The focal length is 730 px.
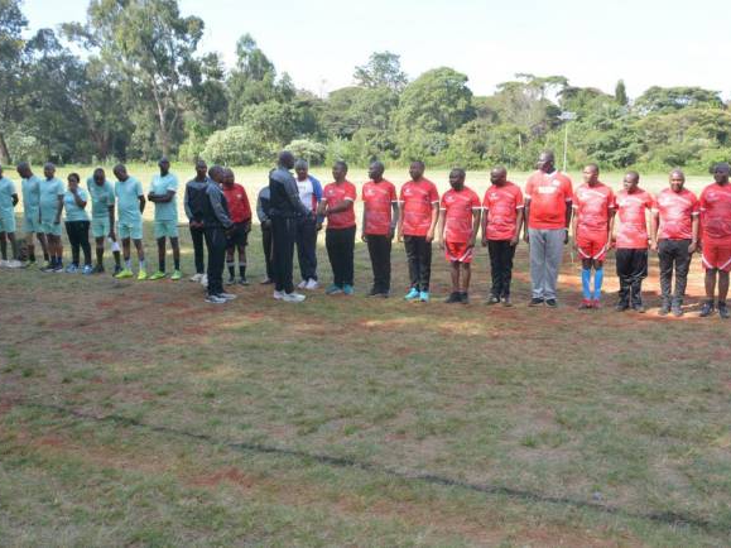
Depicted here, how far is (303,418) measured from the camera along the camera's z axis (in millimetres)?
5248

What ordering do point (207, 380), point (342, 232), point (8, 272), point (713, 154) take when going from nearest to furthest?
1. point (207, 380)
2. point (342, 232)
3. point (8, 272)
4. point (713, 154)

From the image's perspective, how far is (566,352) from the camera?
6871 millimetres

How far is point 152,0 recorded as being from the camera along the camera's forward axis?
5972 centimetres

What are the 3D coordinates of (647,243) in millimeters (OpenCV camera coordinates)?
(3246, -357, 8244)

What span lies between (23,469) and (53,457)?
0.64 feet

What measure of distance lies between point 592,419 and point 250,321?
4.37m

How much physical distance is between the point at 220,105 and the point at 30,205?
184 ft

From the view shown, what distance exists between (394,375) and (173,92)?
62553 mm

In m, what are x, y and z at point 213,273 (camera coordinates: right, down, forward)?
(-1.89, -0.01, 9.24)

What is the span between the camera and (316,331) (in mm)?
7847

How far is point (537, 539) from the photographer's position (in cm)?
355

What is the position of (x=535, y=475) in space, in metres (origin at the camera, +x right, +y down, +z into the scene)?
(1.00, 1.19, 4.25)

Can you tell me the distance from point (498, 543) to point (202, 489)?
1.70m

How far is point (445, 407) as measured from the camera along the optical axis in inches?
214

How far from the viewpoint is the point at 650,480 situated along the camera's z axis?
413 centimetres

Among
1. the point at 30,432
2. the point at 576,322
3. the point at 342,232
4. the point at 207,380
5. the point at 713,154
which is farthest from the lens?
the point at 713,154

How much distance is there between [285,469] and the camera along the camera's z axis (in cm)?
442

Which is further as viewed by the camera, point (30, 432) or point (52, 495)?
point (30, 432)

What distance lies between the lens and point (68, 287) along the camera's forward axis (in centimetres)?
1045

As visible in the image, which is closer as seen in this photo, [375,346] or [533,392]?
[533,392]

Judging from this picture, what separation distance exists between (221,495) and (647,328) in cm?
532

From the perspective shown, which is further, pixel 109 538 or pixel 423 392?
pixel 423 392
